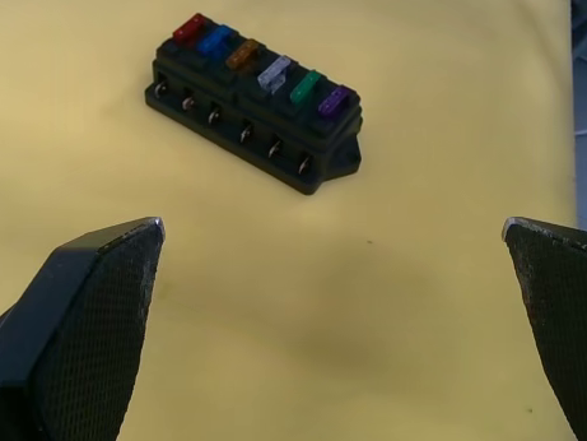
### Farther one, the black fuse box near (255,101) or pixel (562,397)?
the black fuse box near (255,101)

### Say whether pixel (540,264) sits closer to the lens than the small fuses near (243,52) does.
yes

### Give me the depth of pixel (250,133). No need to be exact. Write numbers in words.
two hundred eighteen millimetres

